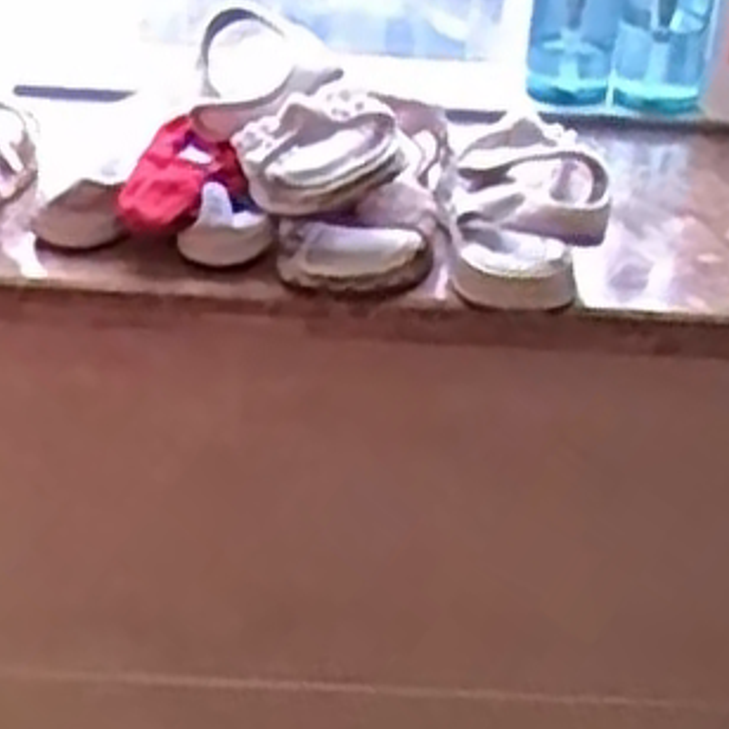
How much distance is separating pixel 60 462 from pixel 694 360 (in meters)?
0.381

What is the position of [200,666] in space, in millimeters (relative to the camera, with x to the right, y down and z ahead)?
(-106, 194, 952)

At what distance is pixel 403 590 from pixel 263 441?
129mm

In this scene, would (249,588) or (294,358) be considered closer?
(294,358)

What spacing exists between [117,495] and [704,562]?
358 mm

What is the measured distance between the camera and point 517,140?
0.848 m

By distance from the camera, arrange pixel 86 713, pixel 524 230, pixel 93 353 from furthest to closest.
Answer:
1. pixel 86 713
2. pixel 93 353
3. pixel 524 230

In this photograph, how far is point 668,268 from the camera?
0.835m

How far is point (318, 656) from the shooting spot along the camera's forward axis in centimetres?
94.5

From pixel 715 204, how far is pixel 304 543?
32.0cm

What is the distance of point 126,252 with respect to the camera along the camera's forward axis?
783mm

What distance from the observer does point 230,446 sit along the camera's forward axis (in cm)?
88.1

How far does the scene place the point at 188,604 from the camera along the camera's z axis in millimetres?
937

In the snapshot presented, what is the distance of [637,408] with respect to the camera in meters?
0.802

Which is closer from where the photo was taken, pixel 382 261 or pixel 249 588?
pixel 382 261

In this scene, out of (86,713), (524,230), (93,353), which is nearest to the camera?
(524,230)

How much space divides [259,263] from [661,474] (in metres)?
0.255

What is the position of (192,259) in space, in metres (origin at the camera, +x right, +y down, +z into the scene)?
(-0.089, -0.055, 0.784)

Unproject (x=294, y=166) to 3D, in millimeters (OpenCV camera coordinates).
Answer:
(-37, -105, 799)

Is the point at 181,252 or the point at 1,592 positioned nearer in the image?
the point at 181,252

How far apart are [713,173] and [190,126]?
1.052ft

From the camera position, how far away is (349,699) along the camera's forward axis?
3.263ft

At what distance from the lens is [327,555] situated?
90.4 centimetres
